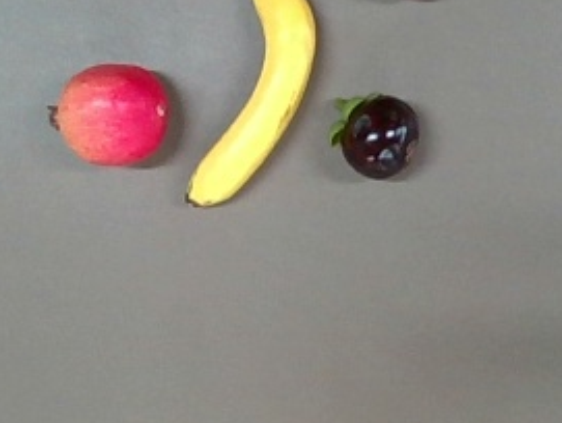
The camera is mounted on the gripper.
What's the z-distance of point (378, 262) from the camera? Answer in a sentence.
The depth is 638 mm.
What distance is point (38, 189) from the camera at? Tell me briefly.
658 mm from the camera.
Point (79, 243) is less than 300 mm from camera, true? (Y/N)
N
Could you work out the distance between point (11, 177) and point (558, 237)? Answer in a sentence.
My estimate is 439 mm.
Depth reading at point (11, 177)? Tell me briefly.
Roughly 659 mm from the viewpoint.
